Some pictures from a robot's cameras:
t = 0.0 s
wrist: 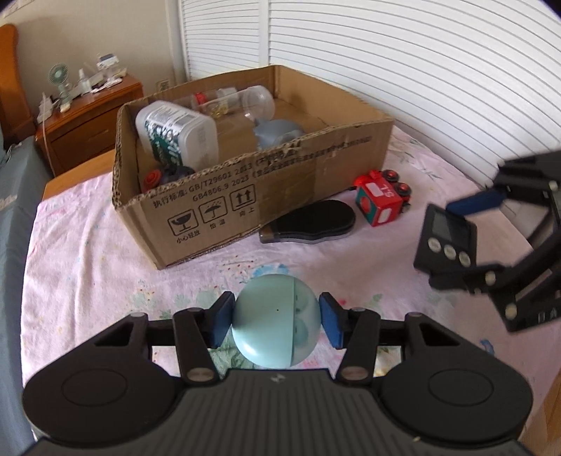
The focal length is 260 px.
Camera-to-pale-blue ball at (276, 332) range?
130 millimetres
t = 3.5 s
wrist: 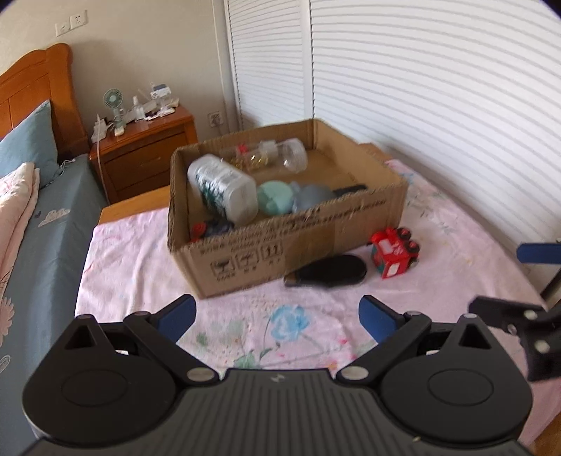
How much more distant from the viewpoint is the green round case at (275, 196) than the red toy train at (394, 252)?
62 millimetres
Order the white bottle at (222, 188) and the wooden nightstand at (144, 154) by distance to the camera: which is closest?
The white bottle
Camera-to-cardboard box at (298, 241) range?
250 millimetres
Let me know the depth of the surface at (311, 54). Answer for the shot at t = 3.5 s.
644 millimetres
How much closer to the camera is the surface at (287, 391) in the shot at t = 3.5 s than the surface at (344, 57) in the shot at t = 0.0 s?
424 millimetres
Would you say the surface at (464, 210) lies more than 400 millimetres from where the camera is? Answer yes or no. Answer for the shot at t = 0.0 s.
No
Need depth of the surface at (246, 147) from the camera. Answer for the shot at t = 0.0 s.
292 millimetres
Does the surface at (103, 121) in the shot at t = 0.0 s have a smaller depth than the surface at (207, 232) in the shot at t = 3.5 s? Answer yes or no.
No
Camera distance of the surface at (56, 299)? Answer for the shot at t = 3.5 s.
382 millimetres
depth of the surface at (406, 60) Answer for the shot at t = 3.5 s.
404 millimetres
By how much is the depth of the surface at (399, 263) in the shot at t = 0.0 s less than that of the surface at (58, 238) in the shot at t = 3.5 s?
300 millimetres
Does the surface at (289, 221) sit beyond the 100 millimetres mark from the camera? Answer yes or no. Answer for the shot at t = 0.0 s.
Yes
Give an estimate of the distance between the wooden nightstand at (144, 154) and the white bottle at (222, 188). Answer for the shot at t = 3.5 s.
906 millimetres
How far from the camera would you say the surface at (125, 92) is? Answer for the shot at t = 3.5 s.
1053 millimetres
